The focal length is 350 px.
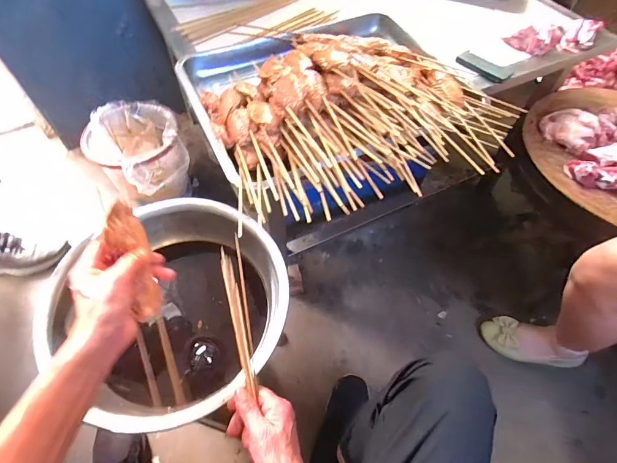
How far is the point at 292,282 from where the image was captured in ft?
3.14

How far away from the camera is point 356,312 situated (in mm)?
901

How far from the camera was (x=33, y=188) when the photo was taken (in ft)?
3.73

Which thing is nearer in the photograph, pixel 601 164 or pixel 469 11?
pixel 601 164

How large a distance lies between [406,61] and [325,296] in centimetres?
59.1

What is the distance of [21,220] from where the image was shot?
110.2cm

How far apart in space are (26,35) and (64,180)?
1.429 ft

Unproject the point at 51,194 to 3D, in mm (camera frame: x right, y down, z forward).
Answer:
(-853, -121, 1158)

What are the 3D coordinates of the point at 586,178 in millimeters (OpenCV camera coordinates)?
(520, -99, 652)

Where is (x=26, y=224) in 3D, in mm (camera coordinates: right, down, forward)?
(-897, -22, 1108)

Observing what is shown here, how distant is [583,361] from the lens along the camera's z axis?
2.633ft

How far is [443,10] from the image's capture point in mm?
791

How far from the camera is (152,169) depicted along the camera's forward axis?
89.6 centimetres

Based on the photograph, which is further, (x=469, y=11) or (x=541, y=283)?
(x=541, y=283)

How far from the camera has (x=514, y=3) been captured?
800mm

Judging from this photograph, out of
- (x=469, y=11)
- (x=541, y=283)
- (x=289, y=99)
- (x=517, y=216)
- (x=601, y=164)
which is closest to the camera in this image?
(x=289, y=99)

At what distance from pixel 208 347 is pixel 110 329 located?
0.877 feet

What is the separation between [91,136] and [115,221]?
2.099 ft

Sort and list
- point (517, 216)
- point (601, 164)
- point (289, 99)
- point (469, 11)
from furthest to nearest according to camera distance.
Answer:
1. point (517, 216)
2. point (469, 11)
3. point (601, 164)
4. point (289, 99)

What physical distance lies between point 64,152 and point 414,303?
1.28 meters

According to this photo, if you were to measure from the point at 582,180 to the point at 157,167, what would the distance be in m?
0.95

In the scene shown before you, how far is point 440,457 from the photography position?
0.36 meters
